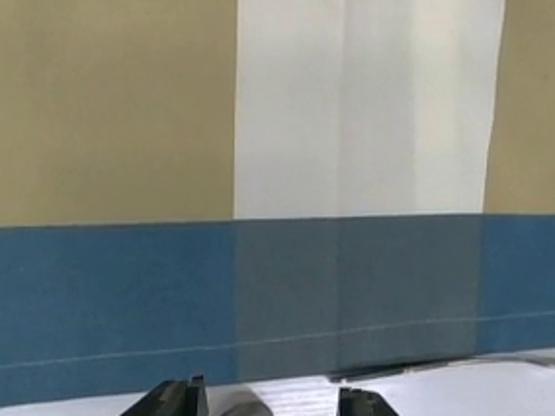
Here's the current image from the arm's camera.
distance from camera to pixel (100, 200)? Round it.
About 33 centimetres from the camera.
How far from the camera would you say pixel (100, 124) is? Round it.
It's 33 centimetres away.
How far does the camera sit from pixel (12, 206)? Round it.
I'd say 32 centimetres.
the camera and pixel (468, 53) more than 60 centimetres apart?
no
